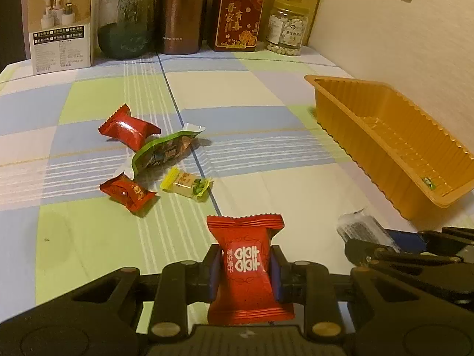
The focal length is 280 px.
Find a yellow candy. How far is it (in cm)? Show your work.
Pixel: (186, 186)
Endpoints: (182, 196), (189, 173)
Apparent span = √((189 - 182)² + (196 - 173)²) = 24 px
Actual span ≈ 2.4 cm
Distance = focal length · actual span / apparent span = 280 · 2.4 / 24 = 28.0 cm
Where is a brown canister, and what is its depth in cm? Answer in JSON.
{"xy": [181, 12], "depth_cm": 48.1}
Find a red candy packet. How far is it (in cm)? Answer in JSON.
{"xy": [247, 267], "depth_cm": 13.4}
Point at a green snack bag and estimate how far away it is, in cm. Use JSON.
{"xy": [163, 149], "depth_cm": 27.6}
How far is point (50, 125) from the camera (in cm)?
30.4
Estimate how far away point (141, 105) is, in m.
0.37
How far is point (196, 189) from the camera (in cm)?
26.4
